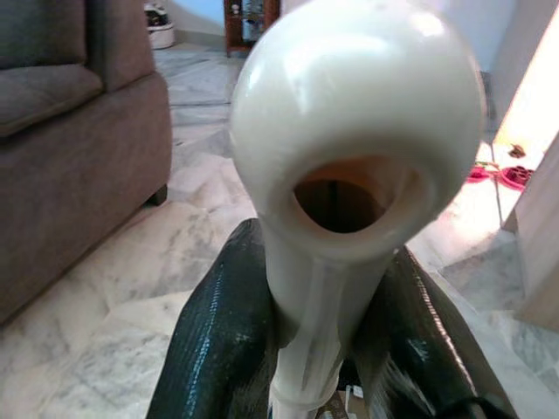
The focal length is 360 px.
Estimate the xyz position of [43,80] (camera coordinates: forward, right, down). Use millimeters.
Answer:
(762, -515, -275)

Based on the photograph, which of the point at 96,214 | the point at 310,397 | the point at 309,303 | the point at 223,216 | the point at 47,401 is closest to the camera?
the point at 309,303

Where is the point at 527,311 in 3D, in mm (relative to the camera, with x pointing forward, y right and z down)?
(865, 597, 249)

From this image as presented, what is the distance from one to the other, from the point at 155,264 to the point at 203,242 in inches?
6.11

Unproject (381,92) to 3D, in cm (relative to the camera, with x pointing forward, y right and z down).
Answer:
(5.4, 1.5, -1.8)

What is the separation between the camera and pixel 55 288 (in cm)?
94.1

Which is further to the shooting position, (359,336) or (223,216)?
(223,216)

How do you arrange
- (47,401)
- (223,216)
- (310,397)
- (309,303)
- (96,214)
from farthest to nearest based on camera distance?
(223,216) > (96,214) > (47,401) > (310,397) > (309,303)

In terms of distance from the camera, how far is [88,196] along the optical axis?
85.5cm

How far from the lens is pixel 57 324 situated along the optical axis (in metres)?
0.865

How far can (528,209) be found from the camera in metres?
1.008

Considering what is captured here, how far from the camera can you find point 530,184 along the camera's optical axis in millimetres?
1049

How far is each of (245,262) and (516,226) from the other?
1.288 metres

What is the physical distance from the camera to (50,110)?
2.509 feet

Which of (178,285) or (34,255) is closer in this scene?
(34,255)

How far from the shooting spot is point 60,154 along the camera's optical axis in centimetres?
78.6

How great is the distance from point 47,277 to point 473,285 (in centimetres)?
109.3

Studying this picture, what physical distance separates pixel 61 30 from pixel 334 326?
953 mm

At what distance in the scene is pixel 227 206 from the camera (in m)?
1.226

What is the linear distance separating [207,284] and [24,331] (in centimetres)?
102.7

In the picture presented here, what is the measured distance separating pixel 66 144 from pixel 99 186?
0.407 ft

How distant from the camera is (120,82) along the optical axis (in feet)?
2.842

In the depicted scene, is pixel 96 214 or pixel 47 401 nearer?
pixel 47 401
